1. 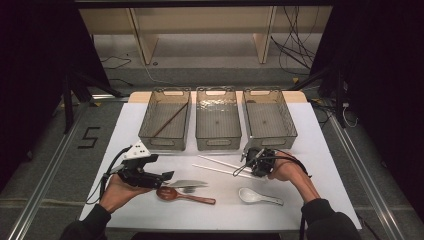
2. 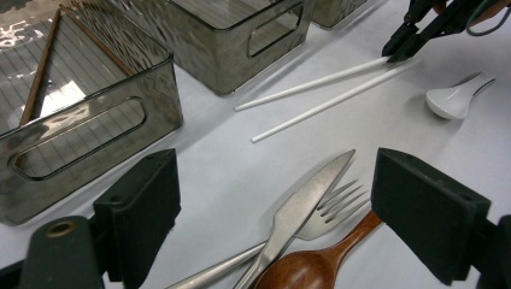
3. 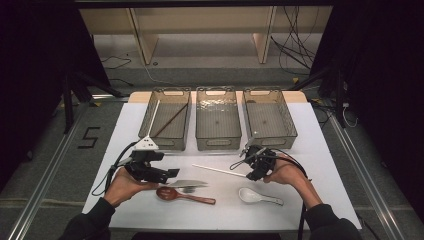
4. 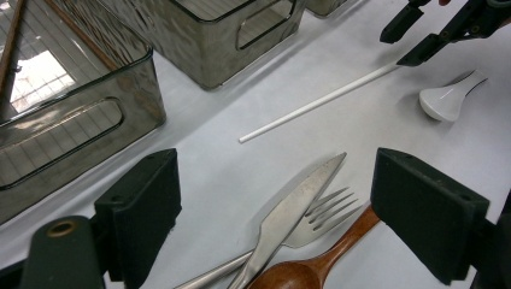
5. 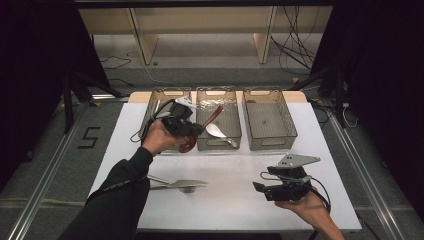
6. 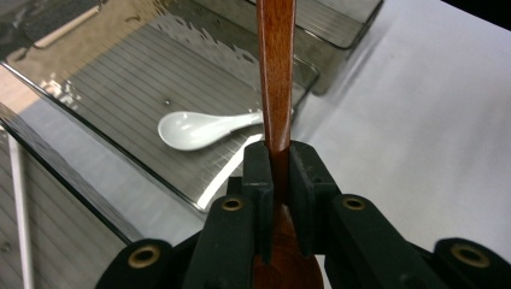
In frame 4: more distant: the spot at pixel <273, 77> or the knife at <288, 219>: The spot at pixel <273, 77>
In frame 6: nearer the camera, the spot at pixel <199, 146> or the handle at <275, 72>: The handle at <275, 72>
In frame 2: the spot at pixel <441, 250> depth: 0.07 m
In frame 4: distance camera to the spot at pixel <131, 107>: 0.18 m
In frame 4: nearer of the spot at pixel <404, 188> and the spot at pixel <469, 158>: The spot at pixel <404, 188>
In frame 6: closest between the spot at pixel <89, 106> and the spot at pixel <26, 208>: The spot at pixel <26, 208>
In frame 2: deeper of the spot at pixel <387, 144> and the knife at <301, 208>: The spot at pixel <387, 144>
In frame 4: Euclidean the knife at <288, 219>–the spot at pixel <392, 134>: 0.14 m
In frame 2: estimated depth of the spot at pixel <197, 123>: 0.25 m
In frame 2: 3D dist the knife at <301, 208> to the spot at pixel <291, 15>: 0.24 m
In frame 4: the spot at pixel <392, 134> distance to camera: 0.25 m
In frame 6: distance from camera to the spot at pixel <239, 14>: 0.28 m
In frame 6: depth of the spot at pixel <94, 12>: 0.30 m
